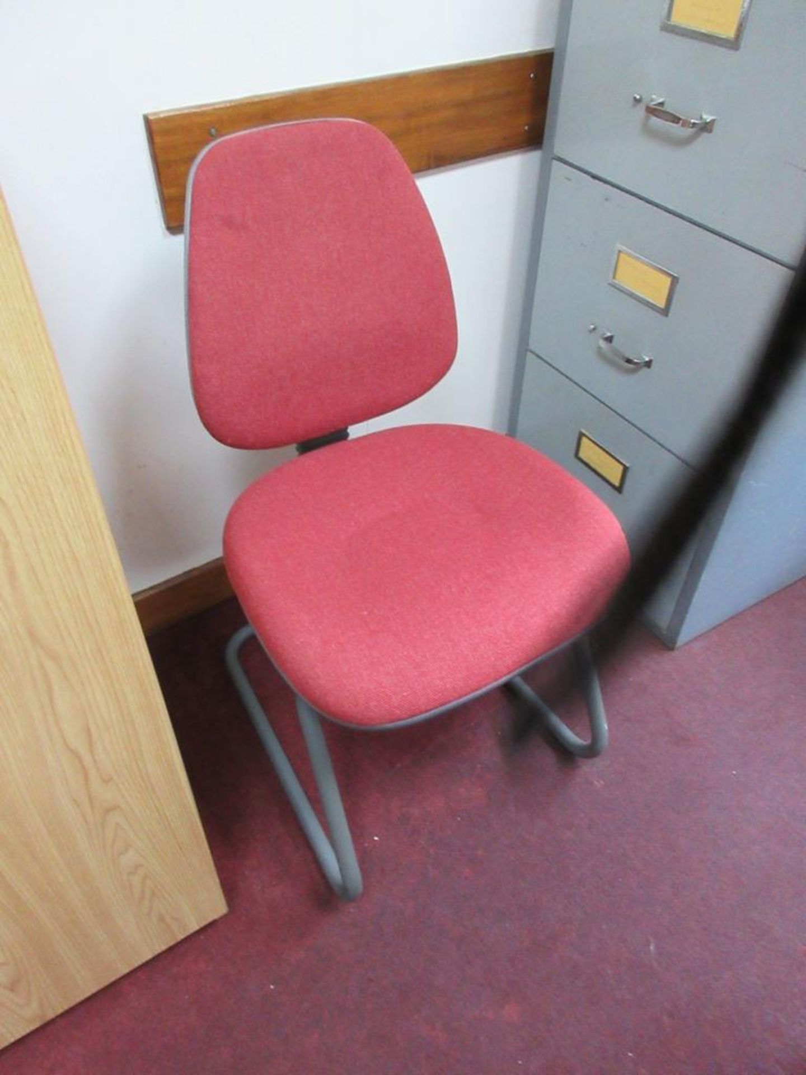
Range to the chair backrest in m? Round it. Format: JSON

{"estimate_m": 1.2}

Give me the depth of pixel 519,480. [m] Round it. Format: JSON

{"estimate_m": 1.3}

The chair seat cushion @ 418,566 and the chair backrest @ 310,284: distance in m? Round it. Format: JSON

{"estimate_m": 0.3}

How much further from the camera does pixel 777,679 appear to be than the chair seat cushion @ 418,566 in m? Round it. Format: JSON

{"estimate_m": 0.5}

How far does the red office chair @ 379,506 sit from the wooden wall batten @ 386,104 in m? Round it. Format: JSON

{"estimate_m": 0.5}

Is pixel 468,235 more than 2.7 m from where the picture was taken? Format: JSON

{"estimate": false}

If you measured straight from pixel 519,480 to pixel 468,235 with a ruler, what would you get in m? Round it. Format: JSON

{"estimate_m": 0.5}

